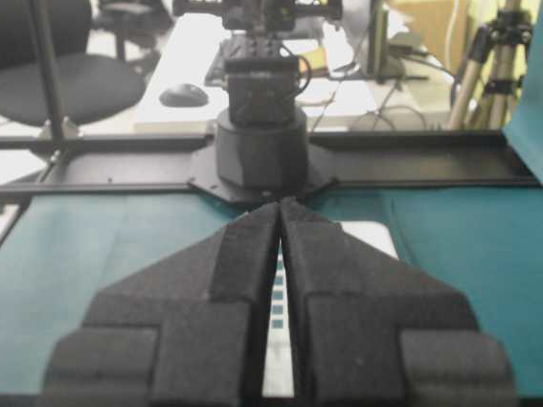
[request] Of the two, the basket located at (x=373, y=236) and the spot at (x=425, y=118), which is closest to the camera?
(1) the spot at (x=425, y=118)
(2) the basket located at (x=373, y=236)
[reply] (2)
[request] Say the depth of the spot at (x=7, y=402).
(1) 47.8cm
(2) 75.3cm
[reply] (1)
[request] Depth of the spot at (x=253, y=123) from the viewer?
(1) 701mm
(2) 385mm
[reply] (1)
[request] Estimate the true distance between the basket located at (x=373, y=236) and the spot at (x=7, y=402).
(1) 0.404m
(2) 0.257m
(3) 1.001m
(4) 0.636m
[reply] (1)
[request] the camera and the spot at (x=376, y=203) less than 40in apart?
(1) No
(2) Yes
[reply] (2)
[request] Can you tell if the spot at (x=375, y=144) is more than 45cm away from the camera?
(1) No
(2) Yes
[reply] (2)
